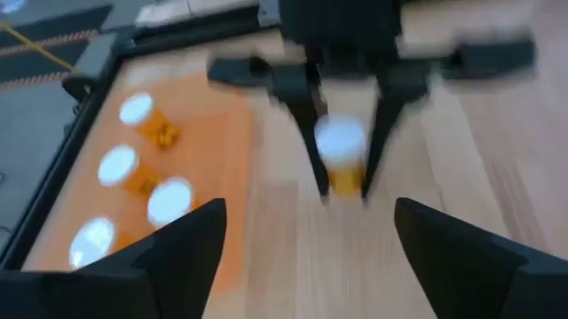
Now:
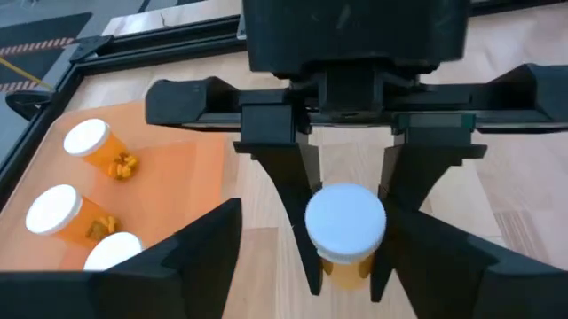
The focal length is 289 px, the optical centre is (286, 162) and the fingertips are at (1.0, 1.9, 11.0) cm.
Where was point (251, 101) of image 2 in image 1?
[280, 64]
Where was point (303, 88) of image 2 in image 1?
[314, 55]
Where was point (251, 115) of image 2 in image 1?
[280, 73]
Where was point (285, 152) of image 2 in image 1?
[303, 98]
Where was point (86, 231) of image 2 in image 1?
[140, 186]
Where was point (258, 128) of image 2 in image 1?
[285, 81]
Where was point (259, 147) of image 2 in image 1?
[286, 92]
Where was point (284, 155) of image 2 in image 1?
[302, 100]
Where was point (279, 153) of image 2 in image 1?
[299, 98]
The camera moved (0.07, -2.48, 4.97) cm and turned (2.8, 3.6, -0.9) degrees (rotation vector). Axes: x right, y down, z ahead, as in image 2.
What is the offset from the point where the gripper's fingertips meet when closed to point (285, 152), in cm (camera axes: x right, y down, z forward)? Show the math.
In image 1: (303, 98)
Lens distortion: small
With the camera's turn undone = (303, 98) rotated by (-2.8, -3.6, 0.9) degrees = (286, 113)
Disparity in y = 113 - 152 = -39 px
Pixels from centre = 113 - 162 = -49 px
Depth = (focal length × move down - pixels from centre × move ahead) / disparity = (289 × (-2.48) - (-49) × 4.97) / (-39) = (-716.72 - (-243.53)) / (-39) = -473.19 / (-39) = 12.1 cm
Right of the camera = (x - centre x) × depth / focal length = (285 - 286) × 12.1 / 289 = 0.0 cm
Down from the camera = (y - centre y) × depth / focal length = (152 - 162) × 12.1 / 289 = -0.4 cm
From the fingertips = (right, down, depth) - fingertips = (0.0, -0.4, 12.1) - (1.0, 1.9, 11.0) = (-1.0, -2.3, 1.1) cm
Between the fingers? no
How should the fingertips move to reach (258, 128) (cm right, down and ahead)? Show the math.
In image 1: (285, 81)
Lens distortion: small
With the camera's turn undone = (285, 81) rotated by (-2.8, -3.6, 0.9) degrees = (268, 96)
Disparity in y = 96 - 128 = -32 px
Pixels from centre = 96 - 162 = -66 px
Depth = (focal length × move down - pixels from centre × move ahead) / disparity = (289 × (-2.48) - (-66) × 4.97) / (-32) = (-716.72 - (-328.02)) / (-32) = -388.7 / (-32) = 12.1 cm
Right of the camera = (x - centre x) × depth / focal length = (258 - 286) × 12.1 / 289 = -1.2 cm
Down from the camera = (y - centre y) × depth / focal length = (128 - 162) × 12.1 / 289 = -1.4 cm
From the fingertips = (right, down, depth) - fingertips = (-1.2, -1.4, 12.1) - (1.0, 1.9, 11.0) = (-2.2, -3.3, 1.1) cm
Between the fingers? no
